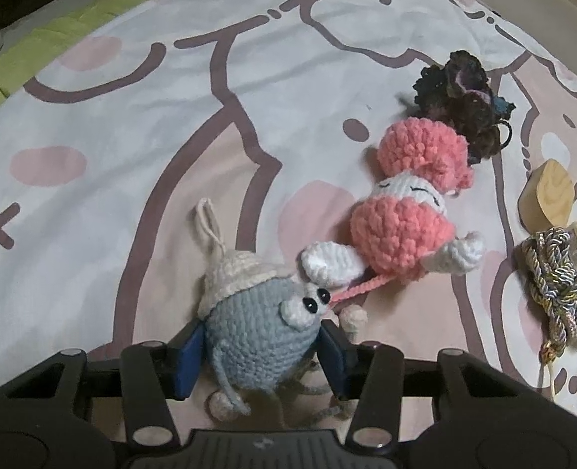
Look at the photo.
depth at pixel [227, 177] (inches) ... 8.2
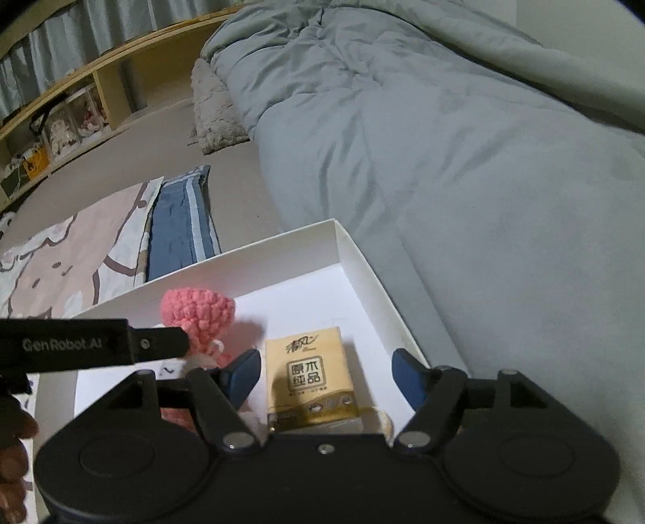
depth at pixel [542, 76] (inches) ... 10.3
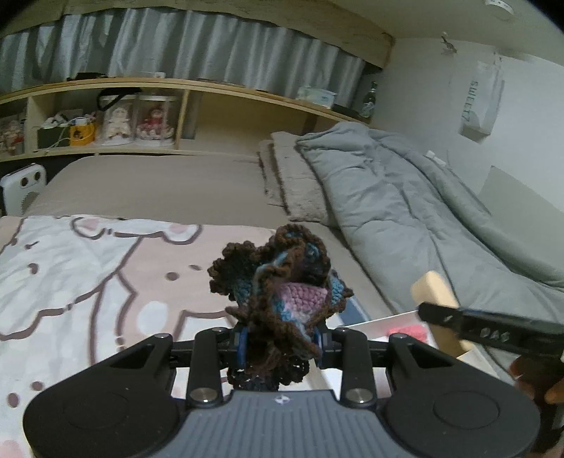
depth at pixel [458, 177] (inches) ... 33.2
